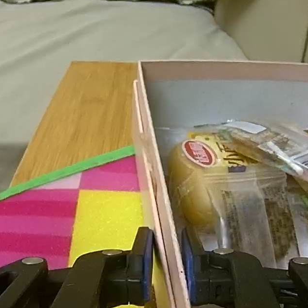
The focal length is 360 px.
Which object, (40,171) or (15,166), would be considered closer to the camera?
(40,171)

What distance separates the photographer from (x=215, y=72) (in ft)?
0.826

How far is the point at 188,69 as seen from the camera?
9.80 inches

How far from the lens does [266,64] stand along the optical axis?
9.87 inches

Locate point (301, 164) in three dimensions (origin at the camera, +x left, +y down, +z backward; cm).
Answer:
(-8.6, 0.6, -20.2)

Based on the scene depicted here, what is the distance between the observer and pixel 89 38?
2.134 feet

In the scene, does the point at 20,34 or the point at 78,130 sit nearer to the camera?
the point at 78,130

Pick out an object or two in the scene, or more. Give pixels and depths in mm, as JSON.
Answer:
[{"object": "wooden table", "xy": [84, 113], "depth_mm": 337}, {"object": "colourful play mat", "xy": [75, 210], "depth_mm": 224}]

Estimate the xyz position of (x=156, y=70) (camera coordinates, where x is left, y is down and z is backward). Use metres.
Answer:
(-0.001, -0.057, -0.248)

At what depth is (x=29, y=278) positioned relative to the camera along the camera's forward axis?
0.266 feet

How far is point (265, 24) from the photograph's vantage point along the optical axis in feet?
1.748

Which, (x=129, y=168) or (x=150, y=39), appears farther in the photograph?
(x=150, y=39)

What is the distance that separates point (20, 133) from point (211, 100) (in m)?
0.290

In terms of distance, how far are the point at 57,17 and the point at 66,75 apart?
0.414m

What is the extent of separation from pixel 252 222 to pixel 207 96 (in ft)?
0.371

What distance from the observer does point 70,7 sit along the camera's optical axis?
2.577 ft

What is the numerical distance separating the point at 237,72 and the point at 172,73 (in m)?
0.048

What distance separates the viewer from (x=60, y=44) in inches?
24.58
